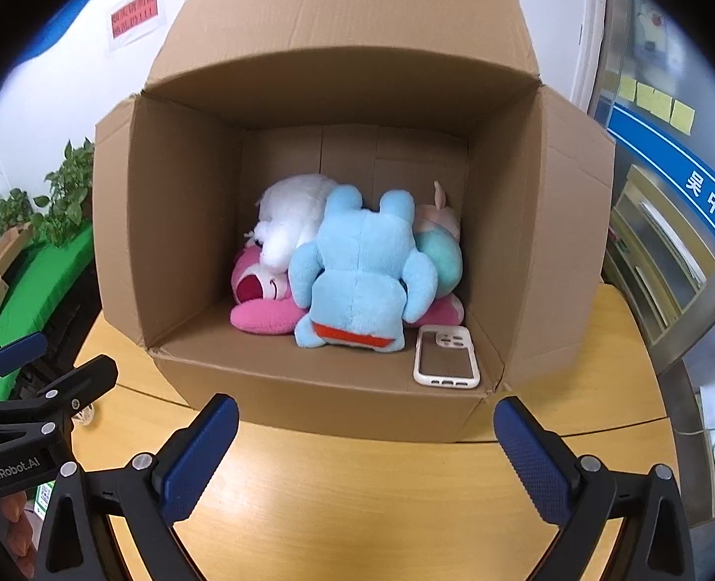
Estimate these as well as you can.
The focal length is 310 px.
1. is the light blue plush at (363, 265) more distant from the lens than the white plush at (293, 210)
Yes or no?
No.
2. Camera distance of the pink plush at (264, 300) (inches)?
16.8 in.
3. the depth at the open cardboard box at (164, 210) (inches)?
13.9 in.
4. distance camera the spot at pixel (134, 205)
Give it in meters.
0.291 m.
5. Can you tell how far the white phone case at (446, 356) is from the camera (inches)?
14.9 in.
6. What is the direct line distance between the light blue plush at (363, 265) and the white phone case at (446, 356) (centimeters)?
15.8 cm.
